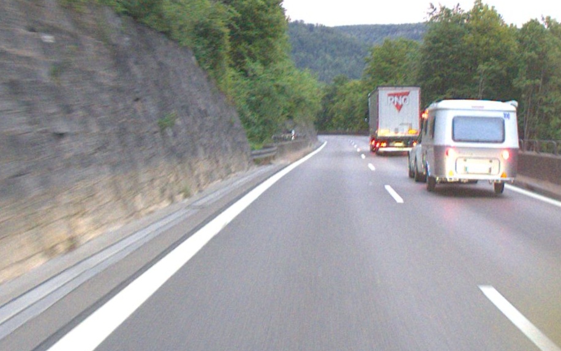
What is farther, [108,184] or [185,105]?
[185,105]

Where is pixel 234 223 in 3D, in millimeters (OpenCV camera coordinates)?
(-735, 736, 16024)

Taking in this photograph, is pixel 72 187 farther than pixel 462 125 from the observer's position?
No

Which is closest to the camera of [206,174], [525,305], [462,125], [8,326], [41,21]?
[8,326]

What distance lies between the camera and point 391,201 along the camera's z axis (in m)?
21.3

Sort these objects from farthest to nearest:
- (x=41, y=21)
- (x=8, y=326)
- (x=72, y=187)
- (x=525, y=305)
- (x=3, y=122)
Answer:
(x=41, y=21)
(x=72, y=187)
(x=3, y=122)
(x=525, y=305)
(x=8, y=326)

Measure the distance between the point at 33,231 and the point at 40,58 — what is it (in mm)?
3527

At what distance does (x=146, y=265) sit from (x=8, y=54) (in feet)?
11.0

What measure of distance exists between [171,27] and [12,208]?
17357 millimetres

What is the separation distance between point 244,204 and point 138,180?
288 cm

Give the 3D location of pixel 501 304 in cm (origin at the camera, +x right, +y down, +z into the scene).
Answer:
(195, 108, 868)

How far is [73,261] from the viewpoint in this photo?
11.2 meters

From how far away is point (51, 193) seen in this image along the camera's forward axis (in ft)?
39.6

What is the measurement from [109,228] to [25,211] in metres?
3.19

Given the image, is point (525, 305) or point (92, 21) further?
point (92, 21)

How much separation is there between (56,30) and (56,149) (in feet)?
9.40

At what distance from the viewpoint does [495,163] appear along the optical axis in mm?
22557

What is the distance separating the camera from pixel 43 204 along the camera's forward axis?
11.7 m

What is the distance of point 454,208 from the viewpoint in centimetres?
1962

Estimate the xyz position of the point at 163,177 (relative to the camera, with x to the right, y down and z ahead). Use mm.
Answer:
(-2304, 42, 19687)

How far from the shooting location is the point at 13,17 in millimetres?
13038

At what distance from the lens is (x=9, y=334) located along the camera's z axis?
24.2 ft

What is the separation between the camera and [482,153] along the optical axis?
22.6m
